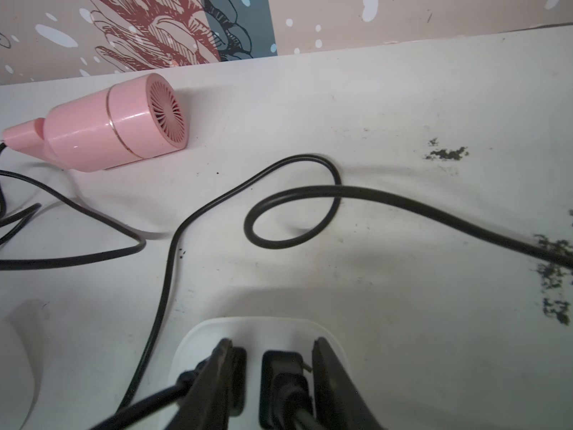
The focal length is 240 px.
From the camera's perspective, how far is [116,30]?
340 millimetres

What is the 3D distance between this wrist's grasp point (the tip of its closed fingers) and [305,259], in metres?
0.084

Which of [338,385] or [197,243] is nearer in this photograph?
[338,385]

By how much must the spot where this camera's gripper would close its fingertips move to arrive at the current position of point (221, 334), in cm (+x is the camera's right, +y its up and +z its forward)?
(-3.1, -1.3, 3.9)

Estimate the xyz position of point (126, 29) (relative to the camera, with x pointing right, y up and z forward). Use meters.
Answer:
(-0.235, 0.253, 0.336)

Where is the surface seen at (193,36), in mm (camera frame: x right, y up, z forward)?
(-131, 233, 328)

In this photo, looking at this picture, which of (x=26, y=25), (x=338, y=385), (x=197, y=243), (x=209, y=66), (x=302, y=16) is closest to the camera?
(x=338, y=385)

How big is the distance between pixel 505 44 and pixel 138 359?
1.294 feet

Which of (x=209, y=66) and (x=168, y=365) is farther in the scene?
(x=209, y=66)

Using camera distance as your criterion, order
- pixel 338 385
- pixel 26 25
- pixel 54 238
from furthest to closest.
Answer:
pixel 26 25, pixel 54 238, pixel 338 385

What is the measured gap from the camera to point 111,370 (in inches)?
6.46

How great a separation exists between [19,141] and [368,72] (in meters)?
0.348

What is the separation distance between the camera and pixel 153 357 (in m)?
0.163

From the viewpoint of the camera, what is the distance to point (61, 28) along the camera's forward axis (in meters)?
0.352

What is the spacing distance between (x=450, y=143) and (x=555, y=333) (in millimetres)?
126

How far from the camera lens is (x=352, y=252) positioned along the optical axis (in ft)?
0.563

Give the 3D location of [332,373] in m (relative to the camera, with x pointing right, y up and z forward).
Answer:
(0.014, -0.045, 0.075)

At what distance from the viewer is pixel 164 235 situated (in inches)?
8.13

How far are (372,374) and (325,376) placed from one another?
8.2cm

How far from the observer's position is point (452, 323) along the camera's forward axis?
0.144 meters

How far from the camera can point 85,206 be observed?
0.791 feet

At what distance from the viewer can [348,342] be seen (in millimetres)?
148

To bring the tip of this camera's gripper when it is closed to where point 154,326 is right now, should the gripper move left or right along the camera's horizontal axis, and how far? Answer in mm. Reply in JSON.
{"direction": "left", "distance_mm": 91}

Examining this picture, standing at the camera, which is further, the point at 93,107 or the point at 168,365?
the point at 93,107

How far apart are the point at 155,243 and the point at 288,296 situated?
12.6 centimetres

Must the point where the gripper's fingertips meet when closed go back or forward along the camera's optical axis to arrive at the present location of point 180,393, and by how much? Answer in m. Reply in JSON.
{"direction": "back", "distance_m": 0.017}

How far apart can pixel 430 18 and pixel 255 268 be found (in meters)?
0.307
